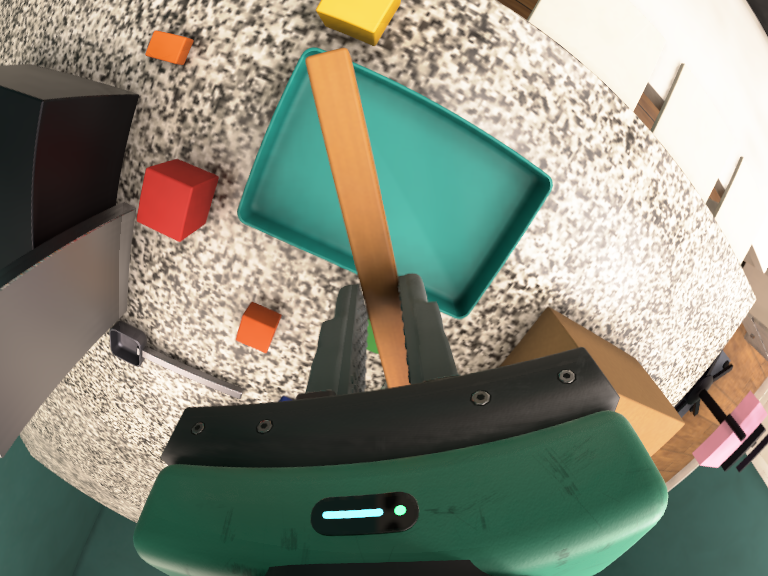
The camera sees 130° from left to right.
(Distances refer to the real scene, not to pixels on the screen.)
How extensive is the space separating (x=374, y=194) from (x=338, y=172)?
1.8cm

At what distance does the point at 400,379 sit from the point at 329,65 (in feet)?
0.529

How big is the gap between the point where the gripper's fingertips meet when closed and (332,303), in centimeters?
16.9

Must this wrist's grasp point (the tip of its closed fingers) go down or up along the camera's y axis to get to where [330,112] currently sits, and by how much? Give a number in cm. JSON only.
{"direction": "up", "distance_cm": 7.5}

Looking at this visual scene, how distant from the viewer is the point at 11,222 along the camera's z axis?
0.152 metres

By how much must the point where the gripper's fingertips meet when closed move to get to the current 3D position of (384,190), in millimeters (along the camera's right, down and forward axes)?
(1, -85, 108)

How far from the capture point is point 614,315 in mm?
339

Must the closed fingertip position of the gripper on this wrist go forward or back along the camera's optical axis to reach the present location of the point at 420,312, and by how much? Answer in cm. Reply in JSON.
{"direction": "back", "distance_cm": 3.9}

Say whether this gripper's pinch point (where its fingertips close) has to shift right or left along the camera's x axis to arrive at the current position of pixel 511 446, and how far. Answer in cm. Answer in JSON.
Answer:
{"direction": "right", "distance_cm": 2.4}

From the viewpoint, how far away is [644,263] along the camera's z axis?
307mm

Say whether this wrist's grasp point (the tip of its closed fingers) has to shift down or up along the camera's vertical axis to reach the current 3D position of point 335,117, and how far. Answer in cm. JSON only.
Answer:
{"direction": "up", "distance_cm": 7.3}

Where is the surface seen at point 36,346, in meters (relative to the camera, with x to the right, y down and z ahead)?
(-0.282, 0.048, 0.167)

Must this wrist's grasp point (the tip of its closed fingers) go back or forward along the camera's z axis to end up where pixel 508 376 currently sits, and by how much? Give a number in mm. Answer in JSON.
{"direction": "back", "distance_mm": 93}

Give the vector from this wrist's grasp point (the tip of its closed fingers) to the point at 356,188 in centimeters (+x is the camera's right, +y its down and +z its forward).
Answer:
(-1.1, -4.6, -2.7)

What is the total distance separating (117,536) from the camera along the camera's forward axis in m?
1.397

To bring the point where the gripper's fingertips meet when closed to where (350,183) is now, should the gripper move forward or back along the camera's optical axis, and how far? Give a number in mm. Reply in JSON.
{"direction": "back", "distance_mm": 28}

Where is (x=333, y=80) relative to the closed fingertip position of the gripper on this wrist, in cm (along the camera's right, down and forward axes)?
(-1.9, -8.7, -4.8)

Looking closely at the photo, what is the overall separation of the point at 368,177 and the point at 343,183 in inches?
0.43

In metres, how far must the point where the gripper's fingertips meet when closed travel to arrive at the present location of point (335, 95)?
0.095

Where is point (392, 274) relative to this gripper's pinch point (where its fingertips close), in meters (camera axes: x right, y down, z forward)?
(0.005, -0.011, -0.008)
